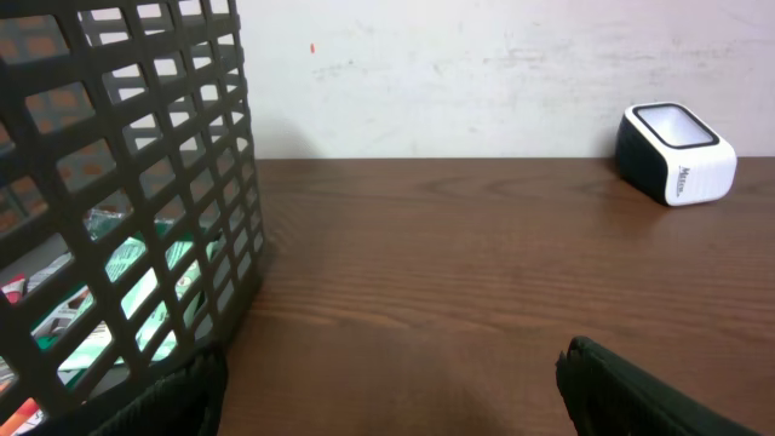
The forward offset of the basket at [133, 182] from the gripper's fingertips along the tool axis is 4.2 in.
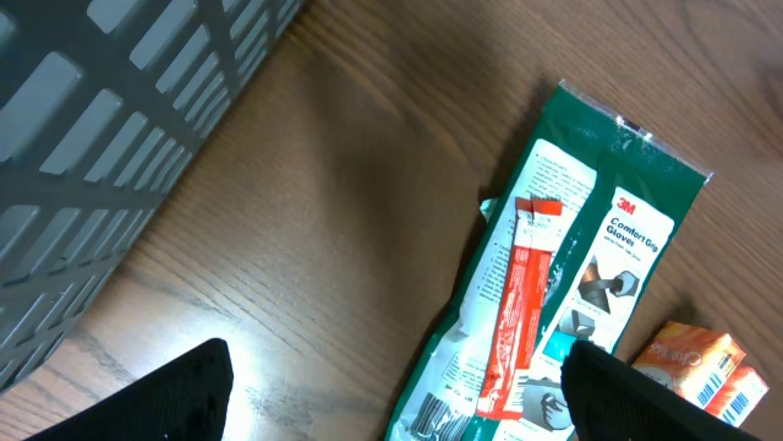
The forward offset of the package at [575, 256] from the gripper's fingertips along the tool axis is 6.5 in.
